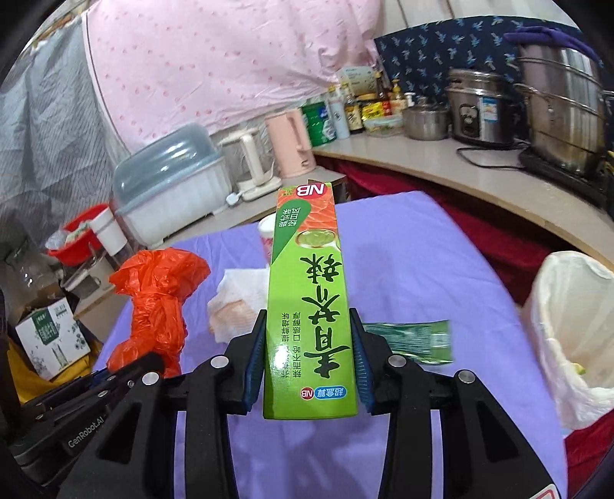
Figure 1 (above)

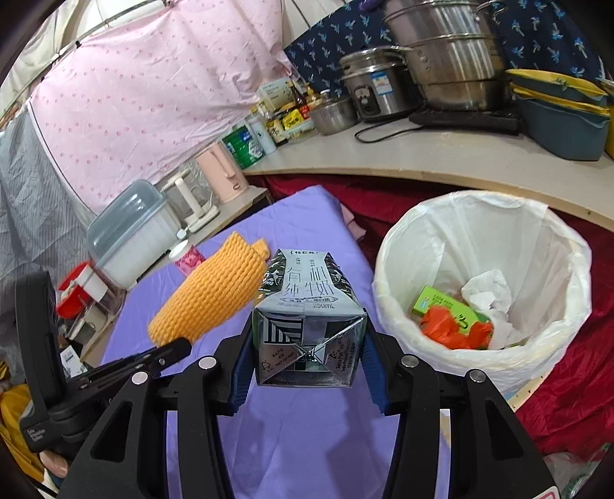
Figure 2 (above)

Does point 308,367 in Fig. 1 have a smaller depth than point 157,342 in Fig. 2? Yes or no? yes
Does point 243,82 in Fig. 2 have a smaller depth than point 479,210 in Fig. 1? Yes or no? no
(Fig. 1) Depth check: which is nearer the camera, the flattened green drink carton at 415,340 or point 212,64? the flattened green drink carton at 415,340
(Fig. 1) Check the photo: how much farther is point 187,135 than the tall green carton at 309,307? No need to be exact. 0.52 m
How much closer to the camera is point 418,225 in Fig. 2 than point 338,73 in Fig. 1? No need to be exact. 0.61 m
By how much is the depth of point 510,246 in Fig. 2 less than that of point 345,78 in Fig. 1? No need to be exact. 0.65 m
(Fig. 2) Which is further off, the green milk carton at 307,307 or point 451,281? point 451,281
